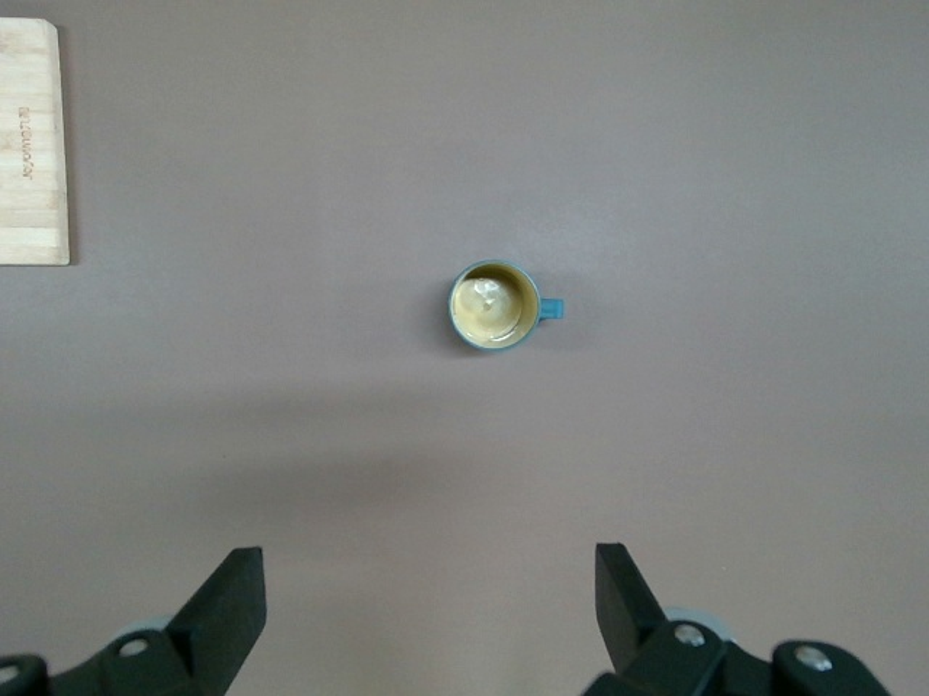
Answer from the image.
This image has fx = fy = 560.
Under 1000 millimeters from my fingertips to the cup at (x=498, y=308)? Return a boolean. True
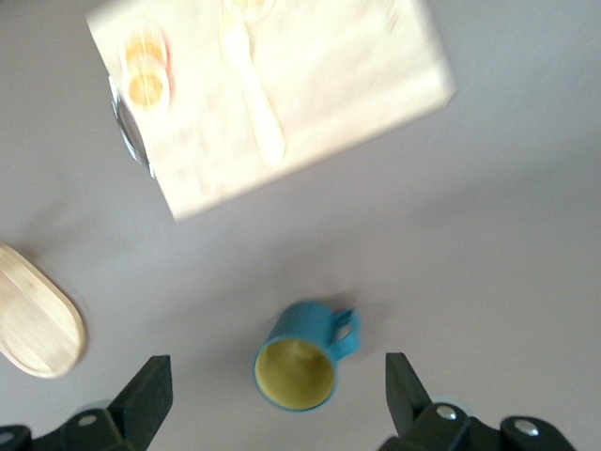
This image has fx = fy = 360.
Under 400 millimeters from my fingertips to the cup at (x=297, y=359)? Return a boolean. True
